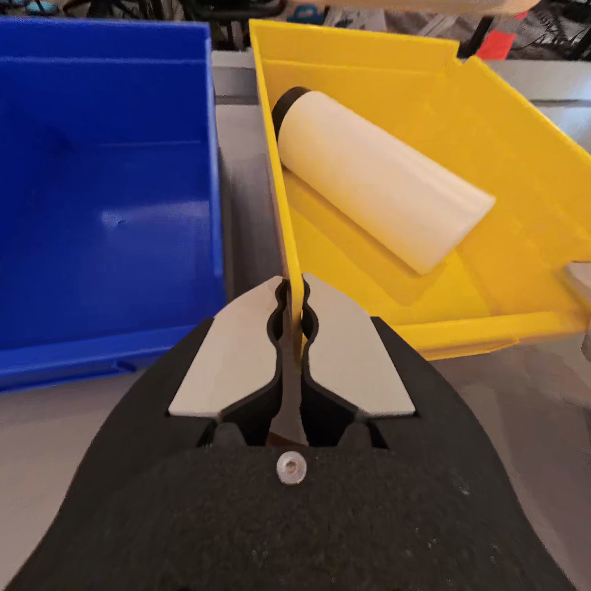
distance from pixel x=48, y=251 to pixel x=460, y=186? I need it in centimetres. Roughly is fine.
about 34 cm

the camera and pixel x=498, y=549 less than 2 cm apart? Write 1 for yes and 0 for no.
0

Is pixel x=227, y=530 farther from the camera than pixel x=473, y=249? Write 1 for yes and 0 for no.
0

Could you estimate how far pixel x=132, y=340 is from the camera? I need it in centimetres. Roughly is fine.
about 14 cm

